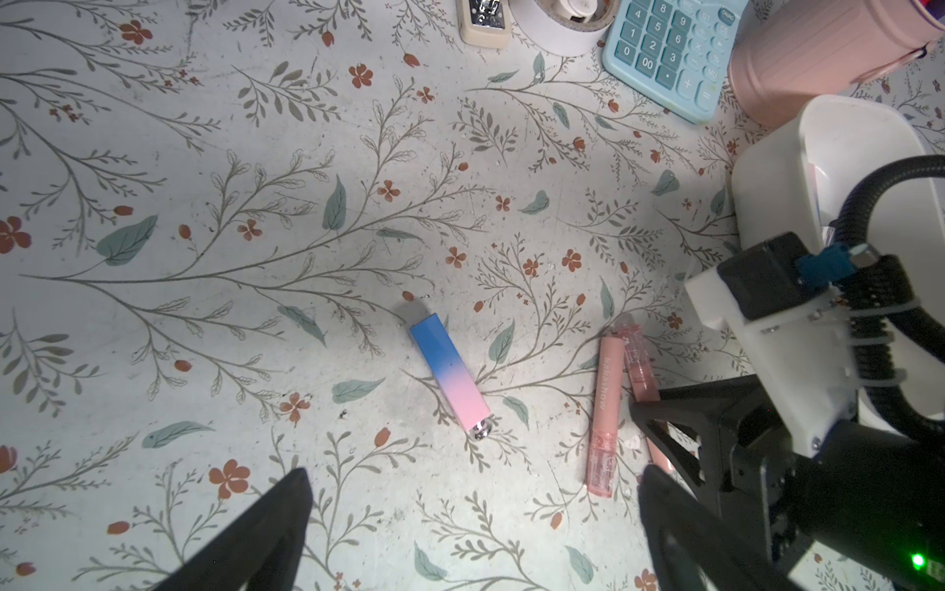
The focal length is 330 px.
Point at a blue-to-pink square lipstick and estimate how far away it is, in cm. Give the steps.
Position in the image: (449, 376)
Edge pixels: (421, 321), (485, 434)
Span in the image = sqrt((485 - 421)**2 + (434 - 321)**2) = 130 px
Real span ~ 7.8 cm
Distance from the camera = focal length * real span / span in the image = 330 * 7.8 / 130 = 19.8 cm
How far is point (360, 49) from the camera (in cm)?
23.2
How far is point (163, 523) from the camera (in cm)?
17.2
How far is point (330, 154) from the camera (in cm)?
21.8
